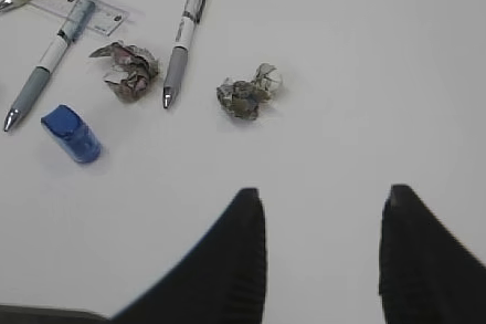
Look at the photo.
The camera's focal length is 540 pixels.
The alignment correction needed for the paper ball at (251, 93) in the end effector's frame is 1.8 inches left and 3.6 inches down.
